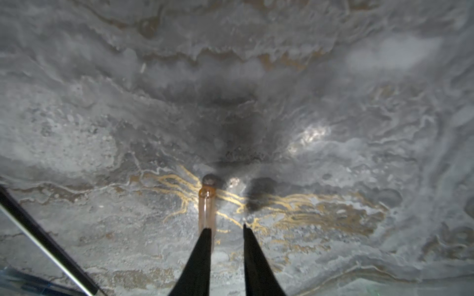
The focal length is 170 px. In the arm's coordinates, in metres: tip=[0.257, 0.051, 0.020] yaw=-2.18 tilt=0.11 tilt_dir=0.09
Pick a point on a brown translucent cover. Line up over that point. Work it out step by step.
Brown translucent cover: at (207, 204)
Spot straight below the gripper: (232, 219)
Error right in the image ≈ -0.016 m
Error up in the image ≈ 0.012 m
Image right, in the arm's axes = (cos(yaw), sin(yaw)) = (cos(-2.18), sin(-2.18)) = (-0.572, -0.820)
Image up, in the arm's axes = (-sin(yaw), cos(yaw)) = (0.820, -0.572)
Move = error right × image right + error up × image up = -0.016 × (-0.572, -0.820) + 0.012 × (0.820, -0.572) = (0.019, 0.006) m
Goal = tip + move = (0.257, 0.051) + (0.019, 0.006) = (0.276, 0.057) m
Length of the move = √(0.019² + 0.006²) = 0.01992 m
Lined up before moving (within 0.02 m)? 0.01992 < 0.02, so yes
